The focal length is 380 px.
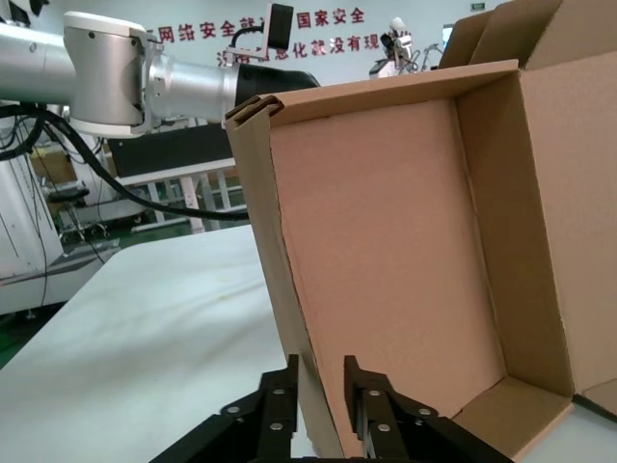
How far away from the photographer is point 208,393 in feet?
1.272

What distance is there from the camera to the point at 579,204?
271 millimetres
